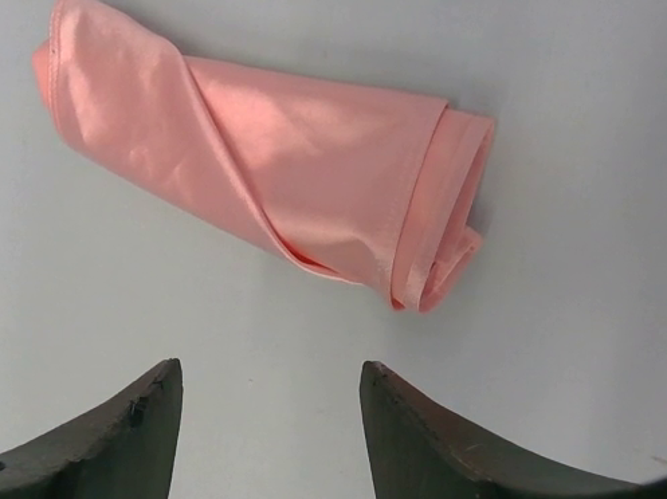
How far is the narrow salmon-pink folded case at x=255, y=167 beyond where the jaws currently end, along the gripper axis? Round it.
The narrow salmon-pink folded case at x=255, y=167: 15 centimeters.
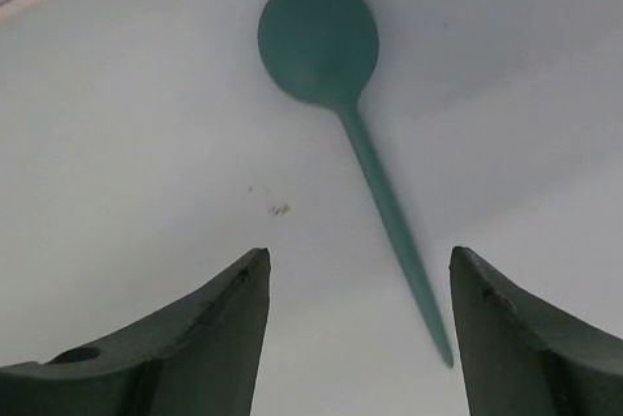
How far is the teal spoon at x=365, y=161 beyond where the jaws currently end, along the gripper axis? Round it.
The teal spoon at x=365, y=161: 5 centimeters.
